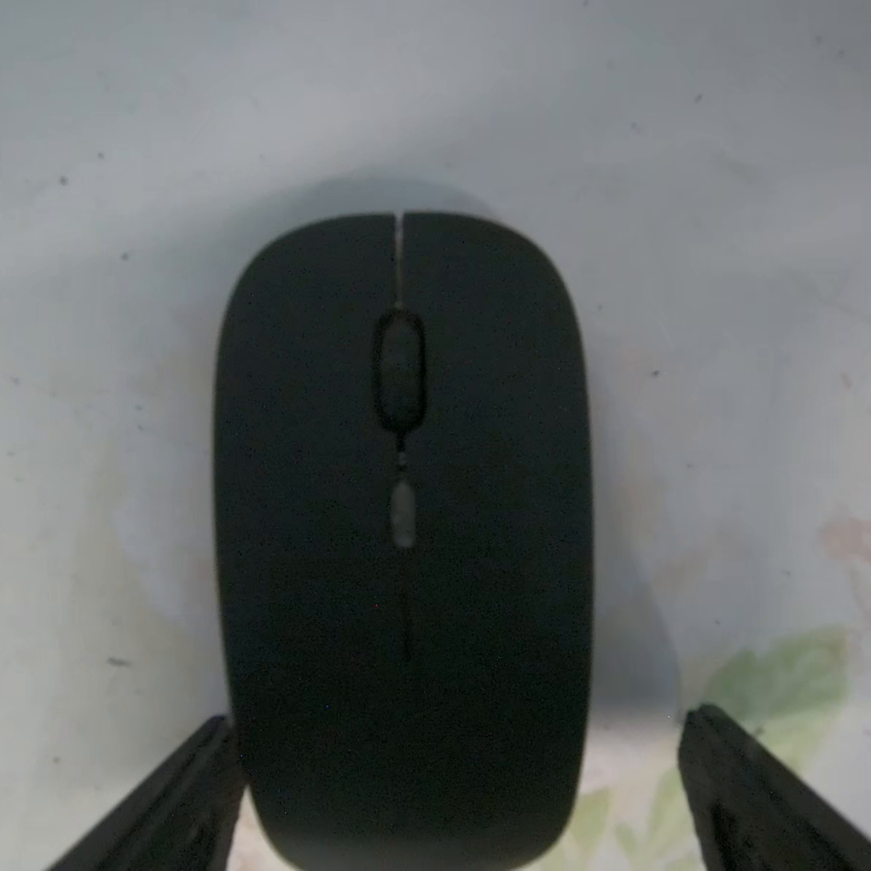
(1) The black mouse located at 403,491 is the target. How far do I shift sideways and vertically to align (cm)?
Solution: left by 0.7 and up by 5.2
